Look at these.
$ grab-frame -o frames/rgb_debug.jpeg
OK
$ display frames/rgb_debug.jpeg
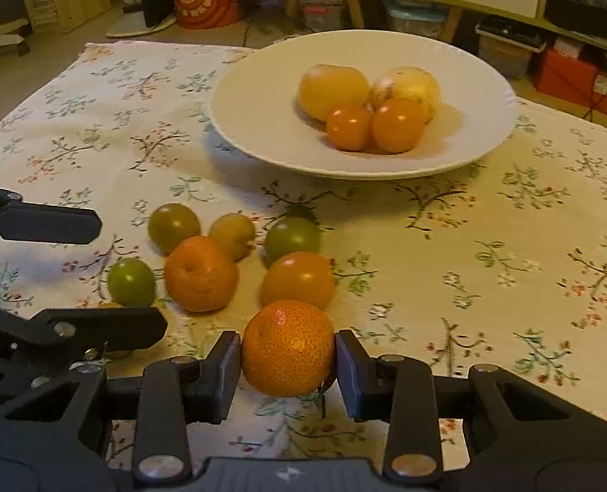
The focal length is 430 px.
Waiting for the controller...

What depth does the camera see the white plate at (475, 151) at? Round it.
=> 9in
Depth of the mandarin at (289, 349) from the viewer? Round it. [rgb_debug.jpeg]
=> 5in
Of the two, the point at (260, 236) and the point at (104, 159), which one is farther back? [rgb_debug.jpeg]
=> the point at (104, 159)
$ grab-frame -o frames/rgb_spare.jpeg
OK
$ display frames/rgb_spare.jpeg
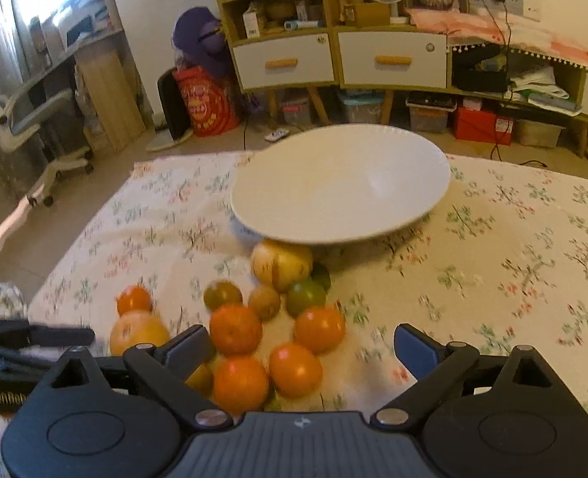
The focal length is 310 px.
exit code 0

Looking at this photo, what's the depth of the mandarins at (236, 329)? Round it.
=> 8in
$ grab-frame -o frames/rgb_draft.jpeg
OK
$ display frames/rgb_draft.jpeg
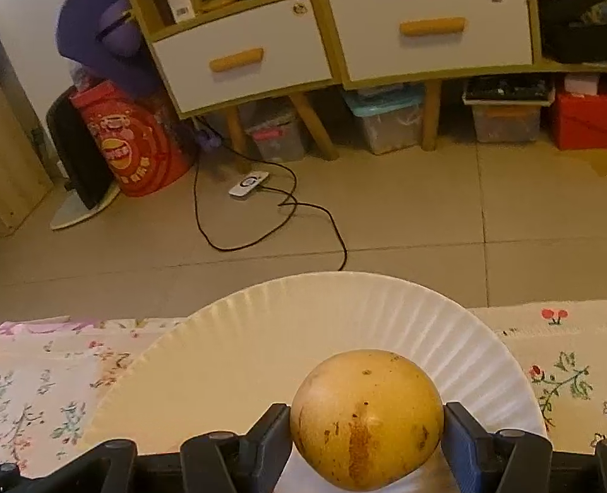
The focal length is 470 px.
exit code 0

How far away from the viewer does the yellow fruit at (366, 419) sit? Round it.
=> 4in
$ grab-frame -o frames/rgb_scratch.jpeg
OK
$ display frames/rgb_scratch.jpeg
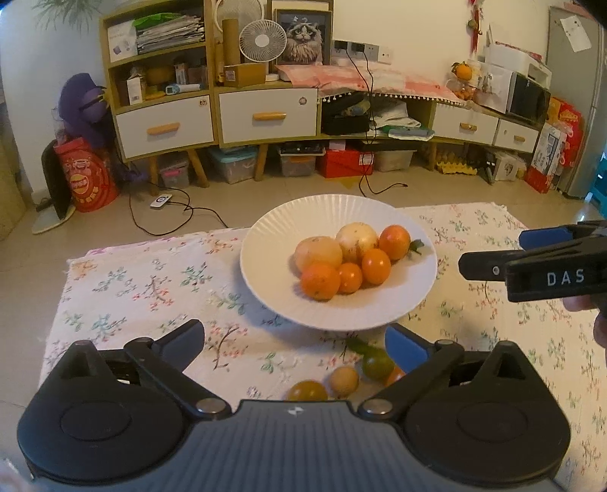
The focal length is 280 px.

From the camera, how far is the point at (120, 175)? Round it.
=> 42in
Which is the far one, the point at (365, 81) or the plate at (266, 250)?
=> the point at (365, 81)
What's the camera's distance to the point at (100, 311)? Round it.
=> 10in
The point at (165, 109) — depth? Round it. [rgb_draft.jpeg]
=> 47in
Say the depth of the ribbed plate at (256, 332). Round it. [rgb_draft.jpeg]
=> 9in
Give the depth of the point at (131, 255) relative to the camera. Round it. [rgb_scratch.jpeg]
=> 13in
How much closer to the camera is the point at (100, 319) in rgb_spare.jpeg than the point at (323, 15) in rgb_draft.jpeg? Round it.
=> 22in
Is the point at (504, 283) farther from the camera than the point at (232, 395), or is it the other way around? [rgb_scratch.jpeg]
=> the point at (504, 283)
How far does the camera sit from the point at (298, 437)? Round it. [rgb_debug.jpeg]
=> 7in
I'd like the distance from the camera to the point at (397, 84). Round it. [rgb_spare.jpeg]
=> 36in
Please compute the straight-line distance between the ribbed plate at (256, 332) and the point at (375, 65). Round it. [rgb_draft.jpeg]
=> 30in
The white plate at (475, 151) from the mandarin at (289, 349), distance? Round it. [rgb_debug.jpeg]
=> 6in
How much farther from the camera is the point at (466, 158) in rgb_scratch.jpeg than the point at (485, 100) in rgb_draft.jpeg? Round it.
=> 18in
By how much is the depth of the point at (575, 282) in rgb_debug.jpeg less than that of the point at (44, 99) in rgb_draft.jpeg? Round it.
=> 48in
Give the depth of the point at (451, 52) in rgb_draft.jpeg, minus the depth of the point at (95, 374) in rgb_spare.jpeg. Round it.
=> 29in
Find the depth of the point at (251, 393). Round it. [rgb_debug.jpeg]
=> 7in
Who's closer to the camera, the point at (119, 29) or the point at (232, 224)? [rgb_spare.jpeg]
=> the point at (232, 224)
